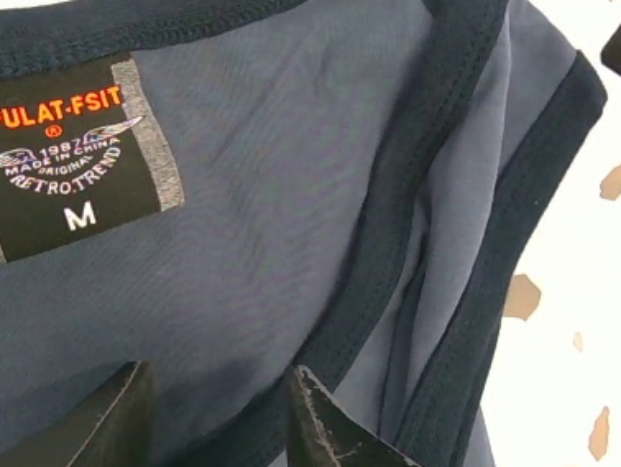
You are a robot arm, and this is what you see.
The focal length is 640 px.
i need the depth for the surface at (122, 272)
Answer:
14.4 centimetres
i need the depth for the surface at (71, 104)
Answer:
13.3 centimetres
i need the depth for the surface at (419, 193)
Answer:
18.4 centimetres
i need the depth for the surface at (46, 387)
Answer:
13.5 centimetres
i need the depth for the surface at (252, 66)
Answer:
16.2 centimetres
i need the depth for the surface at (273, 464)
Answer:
16.7 centimetres
